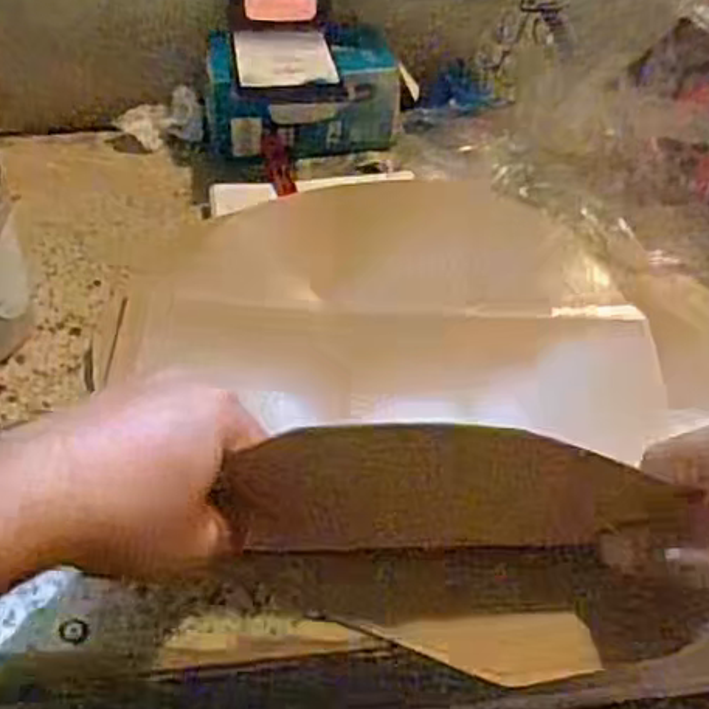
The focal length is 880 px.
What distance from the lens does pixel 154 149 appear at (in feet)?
2.091

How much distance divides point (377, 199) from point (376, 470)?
0.629 feet

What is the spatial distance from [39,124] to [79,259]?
162 mm

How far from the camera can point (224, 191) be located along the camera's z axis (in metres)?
0.574

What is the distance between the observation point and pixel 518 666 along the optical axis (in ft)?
1.256

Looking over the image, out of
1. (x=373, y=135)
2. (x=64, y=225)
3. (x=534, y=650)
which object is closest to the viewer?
(x=534, y=650)

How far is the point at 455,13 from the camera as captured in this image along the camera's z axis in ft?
2.067

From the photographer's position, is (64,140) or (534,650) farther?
(64,140)

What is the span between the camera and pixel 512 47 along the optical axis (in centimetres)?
63.9

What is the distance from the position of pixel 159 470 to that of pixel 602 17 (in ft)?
1.624

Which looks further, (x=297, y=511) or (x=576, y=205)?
(x=576, y=205)

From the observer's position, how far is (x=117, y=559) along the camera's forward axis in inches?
11.75

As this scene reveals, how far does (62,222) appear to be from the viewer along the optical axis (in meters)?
0.576

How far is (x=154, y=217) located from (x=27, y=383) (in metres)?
0.160

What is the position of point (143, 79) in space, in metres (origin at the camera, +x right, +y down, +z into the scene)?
(-0.158, -0.206, 0.637)

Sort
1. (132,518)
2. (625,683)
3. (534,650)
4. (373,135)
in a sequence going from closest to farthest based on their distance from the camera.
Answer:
(132,518)
(534,650)
(625,683)
(373,135)

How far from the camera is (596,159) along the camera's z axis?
0.631 metres

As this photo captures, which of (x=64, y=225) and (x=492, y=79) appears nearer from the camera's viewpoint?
(x=64, y=225)

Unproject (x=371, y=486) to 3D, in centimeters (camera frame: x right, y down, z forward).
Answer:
(0.7, 6.1, 41.2)

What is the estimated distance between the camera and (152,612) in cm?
38.9

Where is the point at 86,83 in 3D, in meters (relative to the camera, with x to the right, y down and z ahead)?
(-0.202, -0.205, 0.636)

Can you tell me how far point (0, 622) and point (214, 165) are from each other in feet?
1.169

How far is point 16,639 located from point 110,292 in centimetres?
22.1
